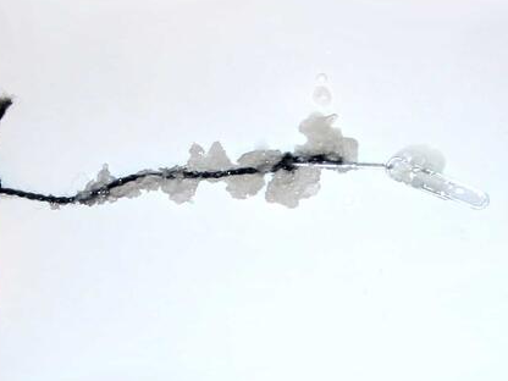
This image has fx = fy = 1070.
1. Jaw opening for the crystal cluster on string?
1.9 centimetres.
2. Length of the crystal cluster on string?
8.5 centimetres.
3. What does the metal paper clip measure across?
0.7 centimetres.
